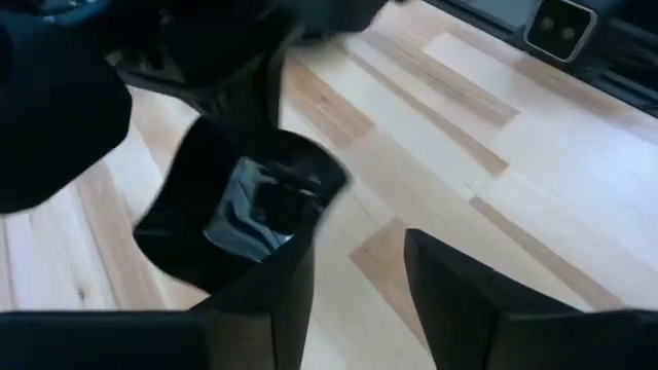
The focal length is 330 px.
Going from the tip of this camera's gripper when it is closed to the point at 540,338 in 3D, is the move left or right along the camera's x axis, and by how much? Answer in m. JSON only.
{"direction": "right", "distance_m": 0.020}

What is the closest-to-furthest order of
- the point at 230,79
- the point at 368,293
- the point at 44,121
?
the point at 44,121
the point at 230,79
the point at 368,293

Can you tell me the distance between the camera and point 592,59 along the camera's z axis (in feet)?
0.83

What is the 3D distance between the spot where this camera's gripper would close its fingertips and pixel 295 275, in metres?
0.04

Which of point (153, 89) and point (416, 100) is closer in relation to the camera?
point (153, 89)

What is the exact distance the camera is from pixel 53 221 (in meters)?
0.31

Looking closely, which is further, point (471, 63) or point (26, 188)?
point (471, 63)

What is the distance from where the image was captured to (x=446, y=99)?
0.28 meters

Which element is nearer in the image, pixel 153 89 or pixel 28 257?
pixel 153 89

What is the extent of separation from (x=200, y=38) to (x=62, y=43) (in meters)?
0.04

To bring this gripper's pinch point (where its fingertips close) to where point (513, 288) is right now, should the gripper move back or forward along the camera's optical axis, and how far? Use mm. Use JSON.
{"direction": "back", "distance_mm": 43}

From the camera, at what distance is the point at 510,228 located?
22.2 cm

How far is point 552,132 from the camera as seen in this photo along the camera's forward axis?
0.25 m

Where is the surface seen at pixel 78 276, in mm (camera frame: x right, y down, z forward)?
(-214, 75, 279)

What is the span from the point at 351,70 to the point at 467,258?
10.79 inches

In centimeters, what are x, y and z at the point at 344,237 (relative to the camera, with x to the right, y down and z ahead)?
(1.0, 3.6, 24.5)

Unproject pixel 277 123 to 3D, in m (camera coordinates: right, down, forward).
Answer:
(-0.027, -0.033, 0.170)

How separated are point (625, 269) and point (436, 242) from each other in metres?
0.18

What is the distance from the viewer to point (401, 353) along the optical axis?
0.20 meters

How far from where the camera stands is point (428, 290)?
87 millimetres

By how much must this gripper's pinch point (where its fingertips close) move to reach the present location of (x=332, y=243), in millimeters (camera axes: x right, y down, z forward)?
(-9, 21, 135)

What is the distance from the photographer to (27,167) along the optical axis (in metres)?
0.07

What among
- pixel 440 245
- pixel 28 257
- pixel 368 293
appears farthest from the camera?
pixel 28 257

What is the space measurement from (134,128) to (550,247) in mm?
391

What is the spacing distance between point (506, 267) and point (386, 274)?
0.08 meters

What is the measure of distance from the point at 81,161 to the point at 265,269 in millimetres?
53

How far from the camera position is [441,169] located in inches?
10.00
